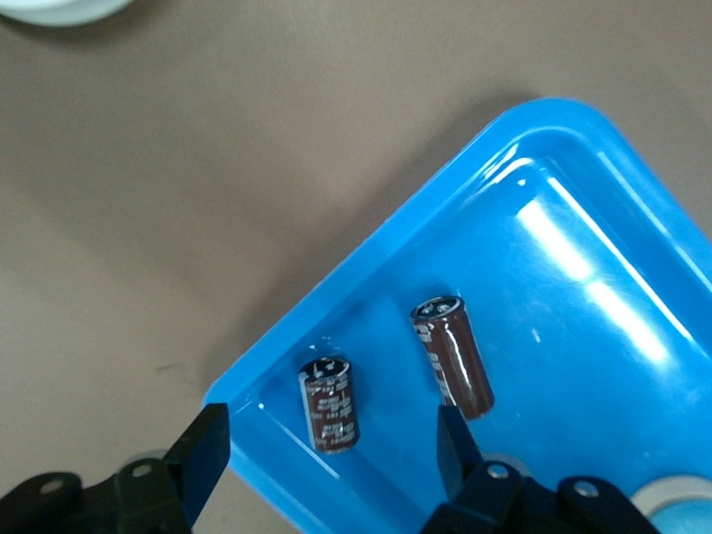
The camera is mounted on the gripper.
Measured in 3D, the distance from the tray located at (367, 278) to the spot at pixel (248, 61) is 12.4 centimetres.
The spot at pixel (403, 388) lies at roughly 25.1 centimetres from the camera.
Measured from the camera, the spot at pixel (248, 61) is 21.4 centimetres away.
